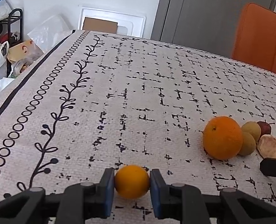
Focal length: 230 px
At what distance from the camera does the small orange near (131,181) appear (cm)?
About 13.7 centimeters.
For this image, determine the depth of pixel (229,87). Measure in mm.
364 millimeters, roughly.
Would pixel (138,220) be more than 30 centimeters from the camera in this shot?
no
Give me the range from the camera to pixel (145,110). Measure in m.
Pixel (145,110) sits about 0.258 meters away.
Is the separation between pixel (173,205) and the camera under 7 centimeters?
no
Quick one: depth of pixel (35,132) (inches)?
7.8 inches, roughly.
